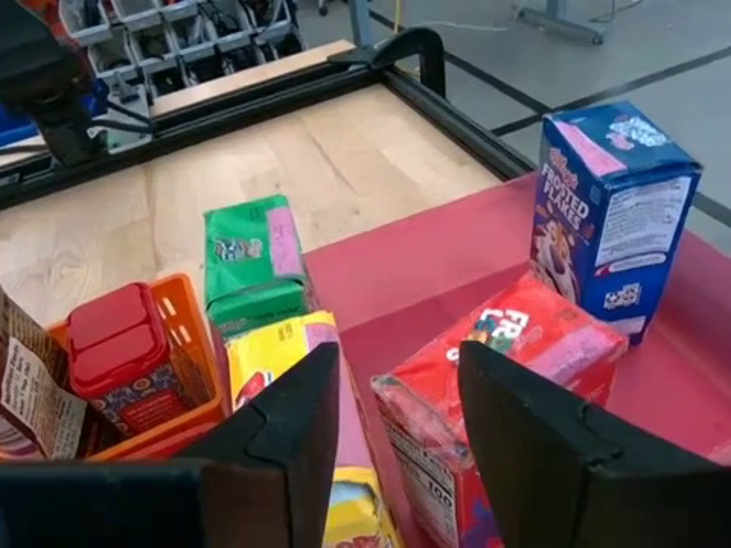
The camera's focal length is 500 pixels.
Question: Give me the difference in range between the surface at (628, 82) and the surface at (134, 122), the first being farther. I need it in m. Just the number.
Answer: 1.57

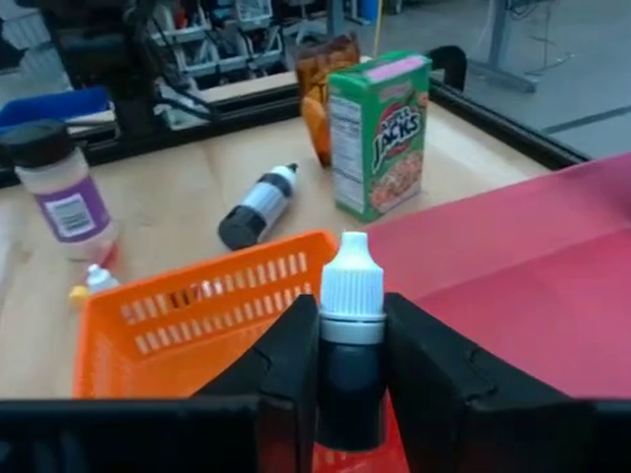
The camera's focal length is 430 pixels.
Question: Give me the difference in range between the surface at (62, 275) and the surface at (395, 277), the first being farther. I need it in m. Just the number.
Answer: 0.07

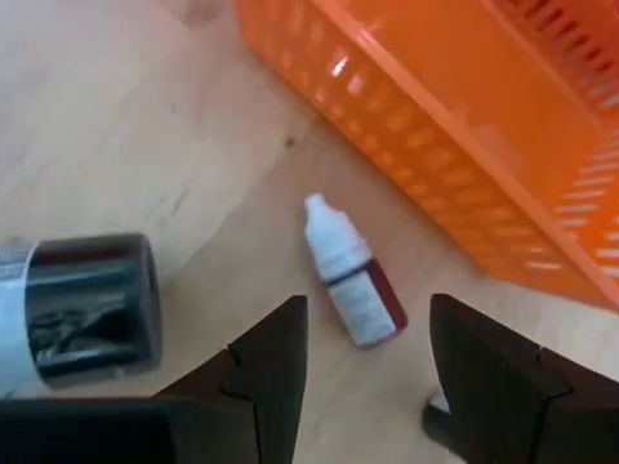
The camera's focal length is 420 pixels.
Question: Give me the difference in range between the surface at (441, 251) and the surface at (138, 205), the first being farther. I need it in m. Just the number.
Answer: 0.02

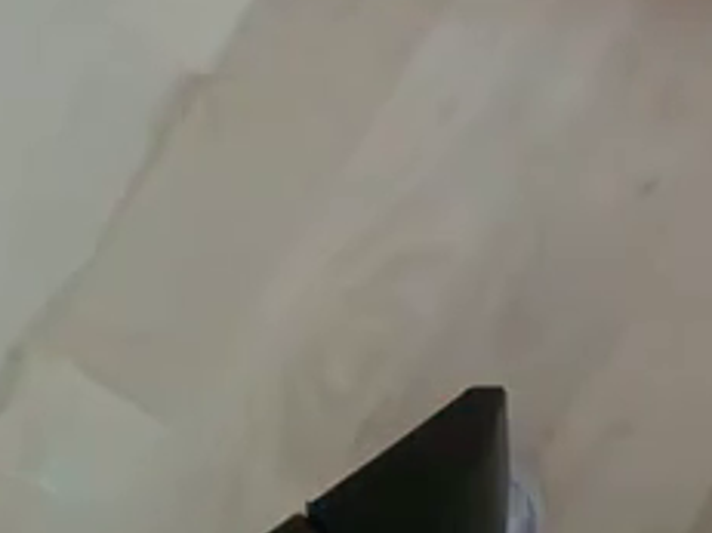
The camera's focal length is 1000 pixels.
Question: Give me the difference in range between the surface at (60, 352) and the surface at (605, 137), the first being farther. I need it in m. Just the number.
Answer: 0.05

